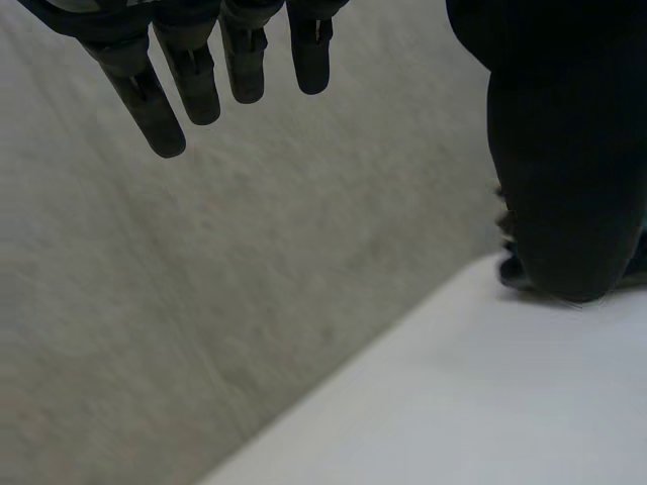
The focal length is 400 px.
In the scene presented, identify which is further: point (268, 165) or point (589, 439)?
point (268, 165)

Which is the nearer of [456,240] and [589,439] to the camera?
[589,439]

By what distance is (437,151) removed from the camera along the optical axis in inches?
37.38

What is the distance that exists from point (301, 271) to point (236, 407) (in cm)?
25.9

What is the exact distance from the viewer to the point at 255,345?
26.81 inches

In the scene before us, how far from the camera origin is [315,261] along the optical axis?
0.758 metres

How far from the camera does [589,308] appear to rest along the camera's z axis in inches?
20.50

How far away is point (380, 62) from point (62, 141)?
0.664m

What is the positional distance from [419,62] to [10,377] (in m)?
1.000

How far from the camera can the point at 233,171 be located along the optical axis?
2.312 feet

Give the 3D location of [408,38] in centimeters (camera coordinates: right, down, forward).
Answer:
(20.5, -50.2, 95.6)

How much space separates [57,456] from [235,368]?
0.261m

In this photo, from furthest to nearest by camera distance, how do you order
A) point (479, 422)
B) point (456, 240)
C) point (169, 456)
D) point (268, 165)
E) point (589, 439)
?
point (456, 240) > point (268, 165) > point (169, 456) > point (479, 422) > point (589, 439)

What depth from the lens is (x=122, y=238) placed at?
1.990 ft

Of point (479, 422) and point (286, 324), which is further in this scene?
point (286, 324)

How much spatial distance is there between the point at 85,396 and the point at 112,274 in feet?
0.577

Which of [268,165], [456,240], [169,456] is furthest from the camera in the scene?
[456,240]

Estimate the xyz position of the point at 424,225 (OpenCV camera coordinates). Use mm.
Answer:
(225, -46, 899)

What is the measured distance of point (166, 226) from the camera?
63.9 centimetres

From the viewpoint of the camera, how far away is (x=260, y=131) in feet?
2.430

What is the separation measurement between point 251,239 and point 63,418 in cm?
37.6

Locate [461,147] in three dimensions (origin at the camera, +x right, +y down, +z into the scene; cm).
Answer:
(34.3, -24.8, 99.2)

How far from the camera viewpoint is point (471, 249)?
3.155 ft
